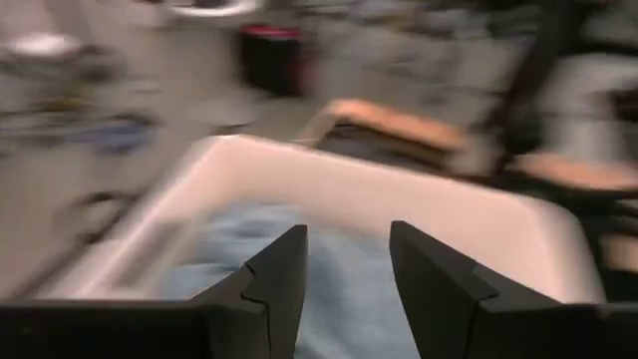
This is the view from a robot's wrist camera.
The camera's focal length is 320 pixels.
The camera is separated from the spot at <438, 172> by 637 mm.
Taking depth into account, the spot at <438, 172> and the spot at <194, 235> are 479 mm apart.
The spot at <614, 199> and the spot at <565, 205> are 70 mm apart.
Comparing the spot at <614, 199> and the spot at <194, 235>, the smaller distance from the camera belongs to the spot at <194, 235>.
